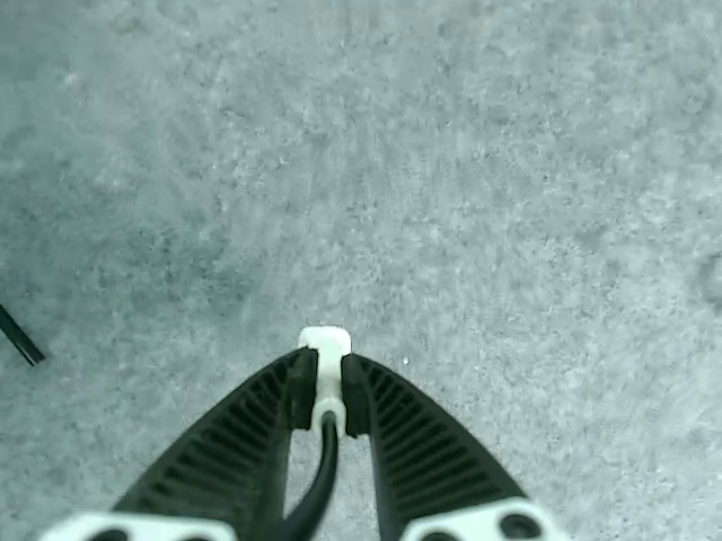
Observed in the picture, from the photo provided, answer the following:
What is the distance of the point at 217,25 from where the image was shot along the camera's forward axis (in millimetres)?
176

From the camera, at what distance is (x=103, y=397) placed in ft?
0.621

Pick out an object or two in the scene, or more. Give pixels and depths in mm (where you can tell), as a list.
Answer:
- small white plug (324,342): 144 mm
- black cord (317,486)

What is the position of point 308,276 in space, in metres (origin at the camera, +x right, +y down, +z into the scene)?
(-0.024, 0.002, 0.185)

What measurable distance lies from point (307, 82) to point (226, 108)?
30 millimetres

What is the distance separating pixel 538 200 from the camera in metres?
0.185

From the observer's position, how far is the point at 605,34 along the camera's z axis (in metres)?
0.180

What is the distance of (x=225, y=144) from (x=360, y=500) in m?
0.142

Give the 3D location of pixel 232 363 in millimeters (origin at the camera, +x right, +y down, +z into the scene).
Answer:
(-52, 34, 189)

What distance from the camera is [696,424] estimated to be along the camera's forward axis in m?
0.197

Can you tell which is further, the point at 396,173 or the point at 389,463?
the point at 396,173

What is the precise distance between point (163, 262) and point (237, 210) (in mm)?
33

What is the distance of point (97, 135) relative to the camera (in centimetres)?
17.9

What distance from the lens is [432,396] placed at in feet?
0.629

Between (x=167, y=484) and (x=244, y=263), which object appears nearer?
(x=167, y=484)

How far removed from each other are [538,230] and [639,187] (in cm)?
3.9

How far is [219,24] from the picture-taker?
0.578 feet

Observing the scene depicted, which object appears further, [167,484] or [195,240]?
[195,240]
